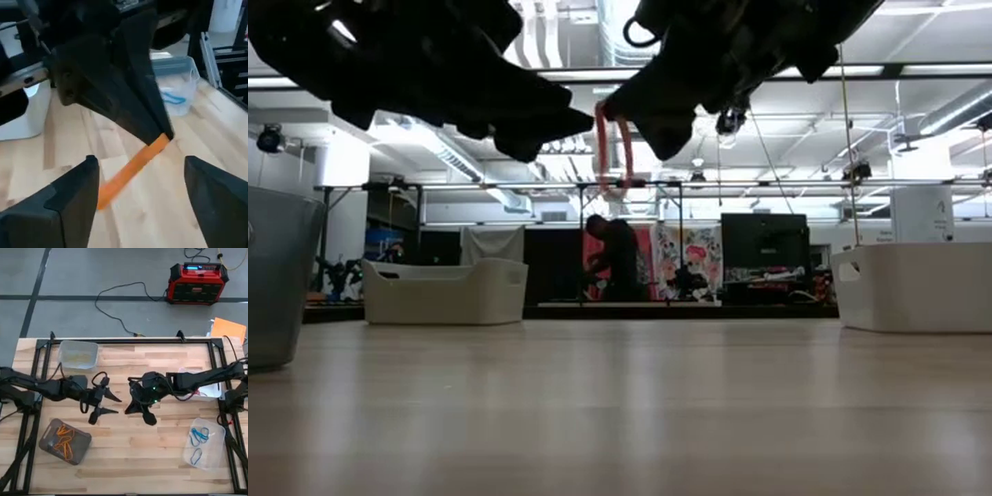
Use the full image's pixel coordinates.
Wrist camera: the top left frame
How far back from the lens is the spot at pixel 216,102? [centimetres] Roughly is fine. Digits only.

50

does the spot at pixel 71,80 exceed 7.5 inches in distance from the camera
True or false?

False

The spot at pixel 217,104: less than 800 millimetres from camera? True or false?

True

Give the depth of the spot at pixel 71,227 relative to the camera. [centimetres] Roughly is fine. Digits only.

7

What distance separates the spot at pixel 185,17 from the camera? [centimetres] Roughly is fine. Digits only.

18

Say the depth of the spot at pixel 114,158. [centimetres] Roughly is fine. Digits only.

35

